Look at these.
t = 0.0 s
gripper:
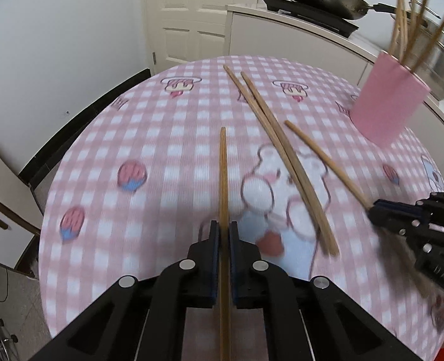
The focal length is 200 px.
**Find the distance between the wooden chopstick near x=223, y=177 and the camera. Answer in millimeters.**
151

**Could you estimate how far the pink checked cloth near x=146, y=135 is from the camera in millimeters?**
174

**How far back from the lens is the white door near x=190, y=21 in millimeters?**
919

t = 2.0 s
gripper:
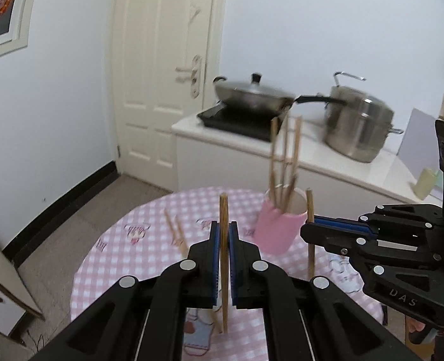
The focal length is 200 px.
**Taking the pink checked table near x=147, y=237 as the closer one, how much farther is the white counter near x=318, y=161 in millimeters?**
194

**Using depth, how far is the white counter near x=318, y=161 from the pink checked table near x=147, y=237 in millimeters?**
507

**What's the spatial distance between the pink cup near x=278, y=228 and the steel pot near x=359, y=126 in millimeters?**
496

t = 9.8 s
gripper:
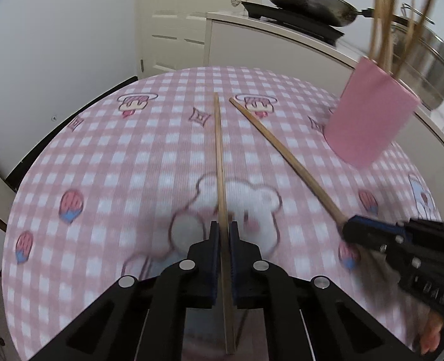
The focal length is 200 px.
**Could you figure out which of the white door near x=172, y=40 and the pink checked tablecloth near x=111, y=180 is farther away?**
white door

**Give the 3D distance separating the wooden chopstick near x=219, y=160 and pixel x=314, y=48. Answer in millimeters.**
384

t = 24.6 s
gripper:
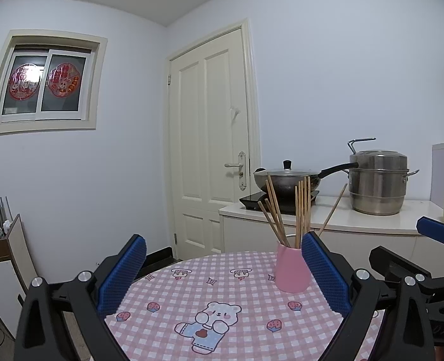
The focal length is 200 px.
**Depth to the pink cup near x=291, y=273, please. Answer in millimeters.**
344

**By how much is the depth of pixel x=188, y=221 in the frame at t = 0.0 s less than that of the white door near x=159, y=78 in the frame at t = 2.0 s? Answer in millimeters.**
947

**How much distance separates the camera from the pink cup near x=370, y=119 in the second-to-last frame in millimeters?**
140

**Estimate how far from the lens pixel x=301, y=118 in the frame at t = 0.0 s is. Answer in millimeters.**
202

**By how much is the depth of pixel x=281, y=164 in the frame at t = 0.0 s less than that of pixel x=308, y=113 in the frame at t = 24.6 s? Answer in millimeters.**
834

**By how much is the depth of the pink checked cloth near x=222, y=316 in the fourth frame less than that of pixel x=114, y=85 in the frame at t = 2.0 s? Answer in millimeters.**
924

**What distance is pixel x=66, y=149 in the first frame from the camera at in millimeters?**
1055

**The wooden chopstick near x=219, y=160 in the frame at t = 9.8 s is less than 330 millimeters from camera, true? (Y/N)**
Y

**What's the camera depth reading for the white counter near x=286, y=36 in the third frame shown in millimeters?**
343

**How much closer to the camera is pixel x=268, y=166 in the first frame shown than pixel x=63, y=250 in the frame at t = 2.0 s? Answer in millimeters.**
770

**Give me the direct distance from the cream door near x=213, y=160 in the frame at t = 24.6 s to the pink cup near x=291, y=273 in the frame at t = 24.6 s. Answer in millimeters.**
1175

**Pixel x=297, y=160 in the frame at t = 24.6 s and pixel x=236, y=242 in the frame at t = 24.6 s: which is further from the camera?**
pixel x=297, y=160 in the frame at t = 24.6 s

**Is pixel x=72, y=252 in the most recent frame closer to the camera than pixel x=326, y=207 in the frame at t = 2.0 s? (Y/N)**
N

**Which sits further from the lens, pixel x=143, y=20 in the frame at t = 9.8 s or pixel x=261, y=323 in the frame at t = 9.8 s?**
pixel x=143, y=20 in the frame at t = 9.8 s

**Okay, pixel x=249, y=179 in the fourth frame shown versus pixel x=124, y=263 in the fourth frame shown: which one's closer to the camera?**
pixel x=124, y=263 in the fourth frame shown

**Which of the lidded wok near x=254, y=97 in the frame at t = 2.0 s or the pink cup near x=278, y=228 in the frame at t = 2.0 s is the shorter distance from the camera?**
pink cup

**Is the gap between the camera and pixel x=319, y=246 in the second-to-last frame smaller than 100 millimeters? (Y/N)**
N

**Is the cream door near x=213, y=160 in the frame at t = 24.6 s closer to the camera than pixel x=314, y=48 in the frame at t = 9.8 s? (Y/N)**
N

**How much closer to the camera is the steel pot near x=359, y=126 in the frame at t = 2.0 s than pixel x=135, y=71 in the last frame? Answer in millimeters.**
967

